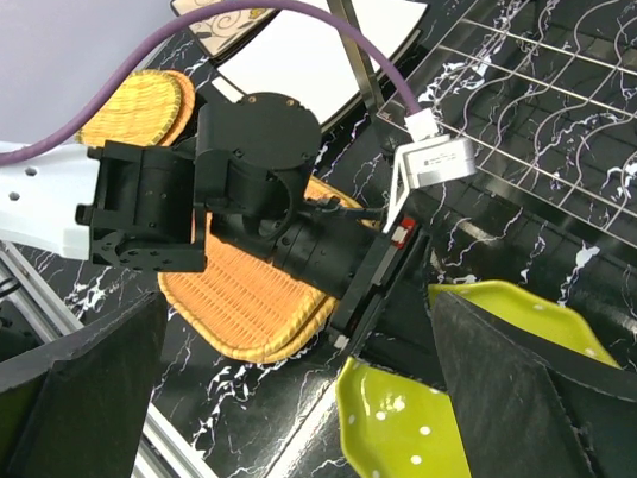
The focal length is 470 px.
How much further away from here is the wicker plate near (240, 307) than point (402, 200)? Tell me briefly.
The range offset of the wicker plate near (240, 307) beyond point (402, 200) is 18.9 cm.
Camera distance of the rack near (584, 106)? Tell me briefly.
The range from the camera to the rack near (584, 106) is 47.2 cm.
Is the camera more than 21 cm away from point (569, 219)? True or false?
true
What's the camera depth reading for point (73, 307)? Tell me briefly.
Along the camera's viewing axis, point (73, 307) is 60.5 cm out.
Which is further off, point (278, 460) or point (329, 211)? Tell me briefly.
Out of point (278, 460) and point (329, 211), the one further from the camera is point (278, 460).
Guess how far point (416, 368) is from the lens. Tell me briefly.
From the viewpoint of this photo, point (416, 368) is 31.7 cm away.
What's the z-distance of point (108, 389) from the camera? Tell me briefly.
The depth of point (108, 389) is 10.3 cm.
